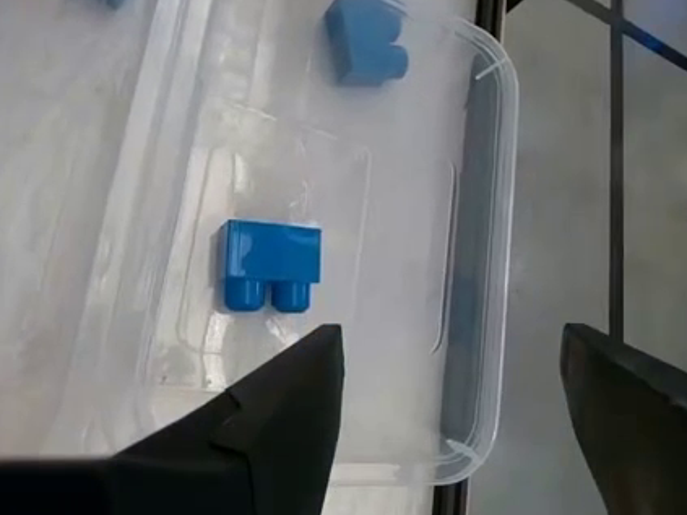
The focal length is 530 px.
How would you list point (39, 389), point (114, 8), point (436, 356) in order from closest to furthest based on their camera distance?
1. point (39, 389)
2. point (114, 8)
3. point (436, 356)

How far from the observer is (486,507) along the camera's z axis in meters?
1.39

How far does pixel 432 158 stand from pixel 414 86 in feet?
0.22

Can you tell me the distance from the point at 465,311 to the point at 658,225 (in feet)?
5.84

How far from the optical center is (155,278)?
0.37 m

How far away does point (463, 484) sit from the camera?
1.367 ft

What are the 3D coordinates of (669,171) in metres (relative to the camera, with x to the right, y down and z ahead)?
(1.282, -0.341, 1.941)

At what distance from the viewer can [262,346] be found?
0.39 metres

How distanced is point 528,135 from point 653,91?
751 millimetres

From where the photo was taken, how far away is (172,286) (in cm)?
37.0

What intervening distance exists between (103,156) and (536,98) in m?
1.62

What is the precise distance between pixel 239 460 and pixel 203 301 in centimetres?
32.8

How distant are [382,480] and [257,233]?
0.18 metres

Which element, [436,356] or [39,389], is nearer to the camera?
[39,389]

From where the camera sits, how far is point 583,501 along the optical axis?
1.53 metres

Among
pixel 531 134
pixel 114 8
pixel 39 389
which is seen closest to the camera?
pixel 39 389

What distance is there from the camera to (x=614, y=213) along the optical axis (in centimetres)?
177.2

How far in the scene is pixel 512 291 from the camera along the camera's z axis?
1.54 metres

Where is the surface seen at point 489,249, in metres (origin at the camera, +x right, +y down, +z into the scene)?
(0.086, -0.005, 0.302)

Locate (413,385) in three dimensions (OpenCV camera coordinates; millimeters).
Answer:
(58, 106, 430)

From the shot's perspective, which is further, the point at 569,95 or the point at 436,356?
the point at 569,95

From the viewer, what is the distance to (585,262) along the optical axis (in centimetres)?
167.8

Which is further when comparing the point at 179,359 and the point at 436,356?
the point at 436,356
